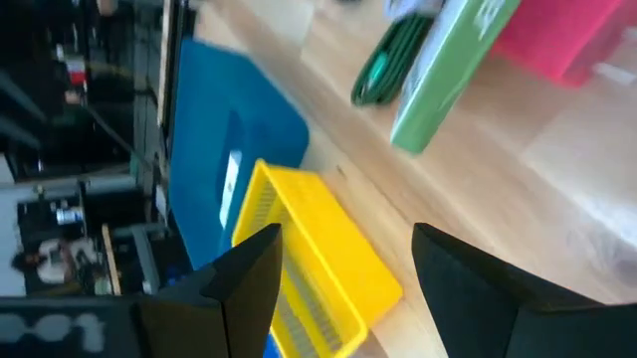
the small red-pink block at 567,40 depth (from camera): 4 in
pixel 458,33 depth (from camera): 4 in
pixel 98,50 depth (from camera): 155 in
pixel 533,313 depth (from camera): 2 in
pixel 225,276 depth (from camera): 3 in
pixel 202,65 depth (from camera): 15 in
